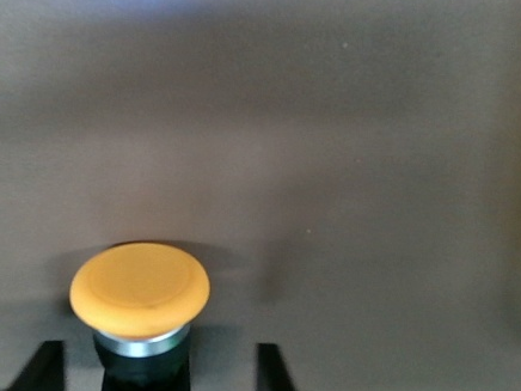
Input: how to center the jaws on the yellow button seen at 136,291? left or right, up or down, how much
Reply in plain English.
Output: Correction is 5 mm left and 39 mm up.
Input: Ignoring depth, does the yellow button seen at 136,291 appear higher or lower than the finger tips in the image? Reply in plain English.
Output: The yellow button seen at 136,291 is higher in the image.
